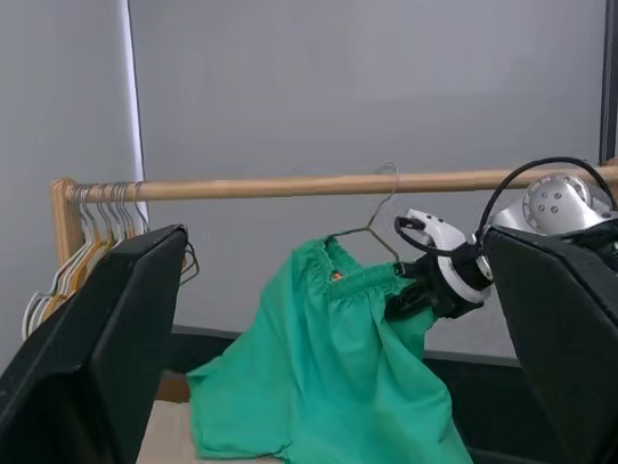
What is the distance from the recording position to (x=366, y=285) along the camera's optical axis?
1.712 ft

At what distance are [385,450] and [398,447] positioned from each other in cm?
2.0

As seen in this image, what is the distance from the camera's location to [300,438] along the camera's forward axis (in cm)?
51.2

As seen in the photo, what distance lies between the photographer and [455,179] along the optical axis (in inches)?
22.88

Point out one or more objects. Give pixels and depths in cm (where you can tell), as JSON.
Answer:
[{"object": "wooden rail", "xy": [326, 184], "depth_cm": 56.7}, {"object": "teal shorts", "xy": [332, 388], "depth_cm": 54.0}, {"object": "wire hanger", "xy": [370, 226]}]

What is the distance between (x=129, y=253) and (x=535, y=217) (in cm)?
37.9

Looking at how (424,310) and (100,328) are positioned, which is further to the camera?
(424,310)

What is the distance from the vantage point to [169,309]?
89 millimetres

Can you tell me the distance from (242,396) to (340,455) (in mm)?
151

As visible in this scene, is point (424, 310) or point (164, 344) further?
point (424, 310)

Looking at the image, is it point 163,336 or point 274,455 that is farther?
point 274,455

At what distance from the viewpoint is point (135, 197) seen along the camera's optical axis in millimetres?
617

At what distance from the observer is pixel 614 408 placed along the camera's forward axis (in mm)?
68

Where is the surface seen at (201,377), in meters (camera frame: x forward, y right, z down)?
(0.635, -0.154, 0.207)

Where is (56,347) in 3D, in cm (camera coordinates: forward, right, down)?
(6.1, -3.5, 1.6)

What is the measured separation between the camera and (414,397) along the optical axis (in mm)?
468

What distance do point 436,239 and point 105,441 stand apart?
1.414ft

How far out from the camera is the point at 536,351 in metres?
0.087
